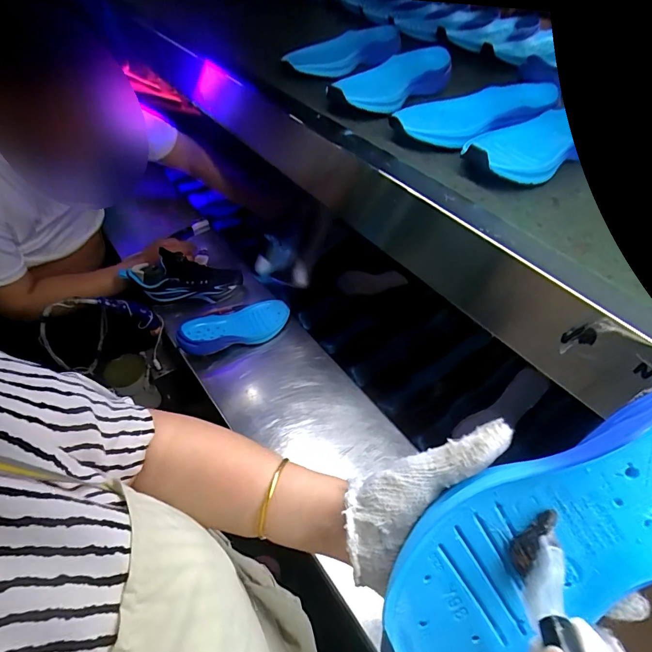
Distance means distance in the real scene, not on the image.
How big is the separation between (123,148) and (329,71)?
64.4 cm

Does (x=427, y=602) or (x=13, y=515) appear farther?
(x=427, y=602)

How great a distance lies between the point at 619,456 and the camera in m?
0.221

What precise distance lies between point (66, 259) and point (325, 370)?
59.3cm

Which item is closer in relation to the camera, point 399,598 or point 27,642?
point 27,642

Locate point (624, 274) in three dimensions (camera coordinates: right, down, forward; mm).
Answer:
(266, -46, 347)

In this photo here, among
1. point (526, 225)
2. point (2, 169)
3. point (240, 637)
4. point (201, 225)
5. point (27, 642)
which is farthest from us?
point (201, 225)

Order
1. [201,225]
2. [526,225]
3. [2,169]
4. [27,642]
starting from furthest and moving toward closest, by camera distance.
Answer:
[201,225] → [2,169] → [526,225] → [27,642]

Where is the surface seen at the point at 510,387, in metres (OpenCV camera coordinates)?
(0.348, 0.115, 0.732)

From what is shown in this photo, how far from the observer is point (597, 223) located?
399 mm

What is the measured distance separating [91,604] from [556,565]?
0.224 m

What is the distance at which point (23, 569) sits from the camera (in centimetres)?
15.7

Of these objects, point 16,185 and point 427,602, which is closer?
point 427,602

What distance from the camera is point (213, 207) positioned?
110.6cm

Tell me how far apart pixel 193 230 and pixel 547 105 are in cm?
78.7

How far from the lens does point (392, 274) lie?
948mm

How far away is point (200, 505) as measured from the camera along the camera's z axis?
294 millimetres

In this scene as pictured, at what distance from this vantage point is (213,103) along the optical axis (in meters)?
1.009

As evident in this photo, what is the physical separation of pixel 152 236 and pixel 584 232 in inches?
36.72

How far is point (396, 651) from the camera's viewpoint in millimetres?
227

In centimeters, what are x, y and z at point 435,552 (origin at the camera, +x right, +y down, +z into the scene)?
(6.7, 13.9, 23.8)

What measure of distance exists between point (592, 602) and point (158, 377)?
0.769 meters

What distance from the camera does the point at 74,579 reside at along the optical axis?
0.169 meters
